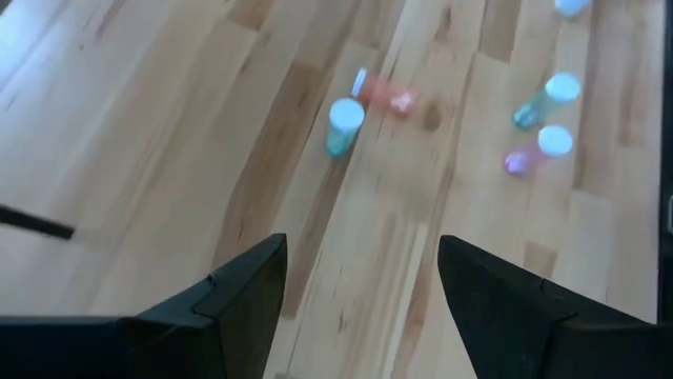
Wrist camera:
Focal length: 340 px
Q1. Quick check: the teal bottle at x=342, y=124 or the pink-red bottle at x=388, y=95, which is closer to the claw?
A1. The teal bottle sits closer.

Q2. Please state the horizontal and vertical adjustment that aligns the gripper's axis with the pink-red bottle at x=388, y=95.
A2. Shift 3.9 cm to the right and 3.1 cm up.

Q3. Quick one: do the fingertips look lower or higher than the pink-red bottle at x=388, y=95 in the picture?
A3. In the picture, the fingertips appear lower than the pink-red bottle at x=388, y=95.

